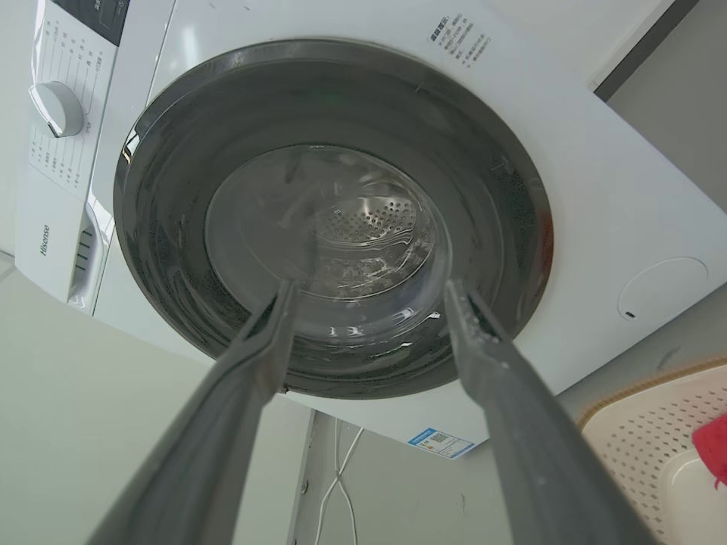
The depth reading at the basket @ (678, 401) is 40.3 cm.
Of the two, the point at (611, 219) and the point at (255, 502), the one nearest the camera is the point at (611, 219).
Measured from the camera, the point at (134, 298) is 53.2 cm away.
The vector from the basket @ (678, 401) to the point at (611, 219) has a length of 21.6 cm.
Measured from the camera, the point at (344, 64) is 29.0 cm away.
